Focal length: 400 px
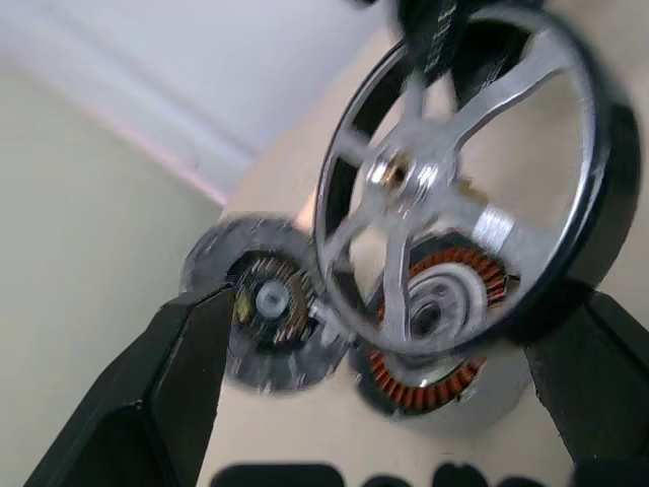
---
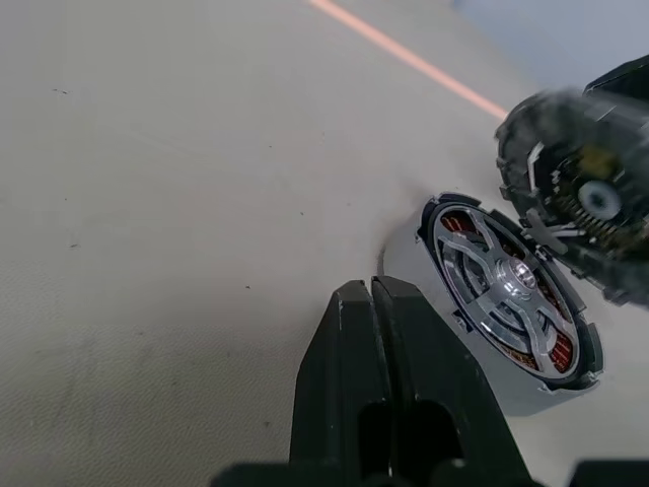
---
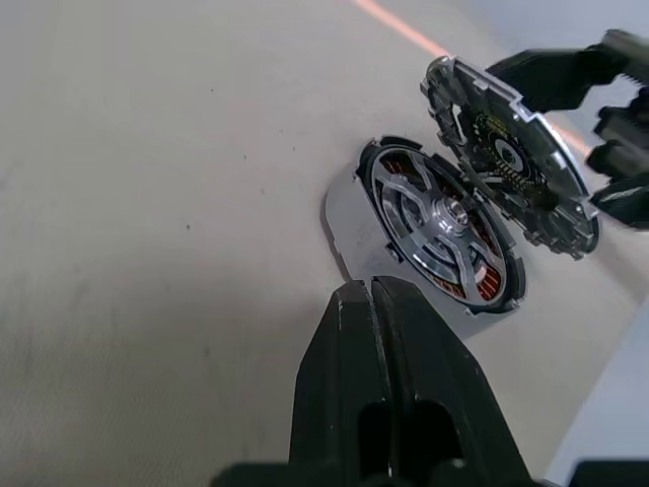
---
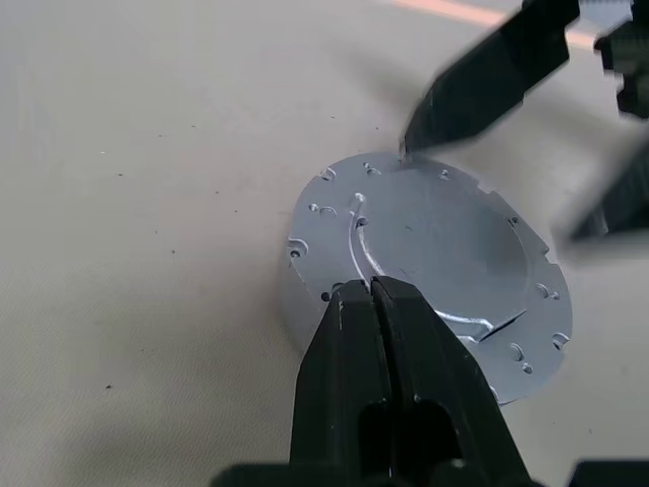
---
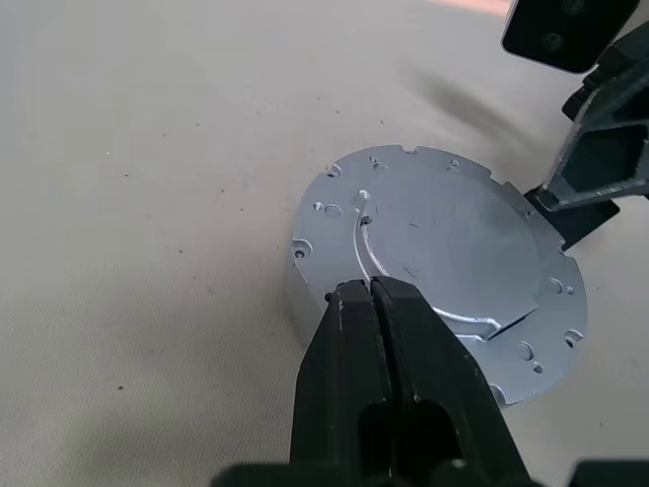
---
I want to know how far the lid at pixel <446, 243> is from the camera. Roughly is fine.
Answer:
13 centimetres
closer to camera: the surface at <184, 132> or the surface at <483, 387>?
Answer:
The surface at <483, 387>
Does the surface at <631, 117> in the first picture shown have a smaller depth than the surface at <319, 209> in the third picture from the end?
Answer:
Yes
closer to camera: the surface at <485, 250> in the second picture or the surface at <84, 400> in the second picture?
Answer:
The surface at <84, 400> in the second picture
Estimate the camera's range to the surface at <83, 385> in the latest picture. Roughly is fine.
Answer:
11 centimetres
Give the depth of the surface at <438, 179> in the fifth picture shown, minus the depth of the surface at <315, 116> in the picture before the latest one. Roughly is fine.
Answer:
-6 centimetres
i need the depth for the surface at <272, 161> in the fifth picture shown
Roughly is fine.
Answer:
18 centimetres
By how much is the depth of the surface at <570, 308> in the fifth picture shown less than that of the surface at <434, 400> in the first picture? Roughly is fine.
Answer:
3 centimetres
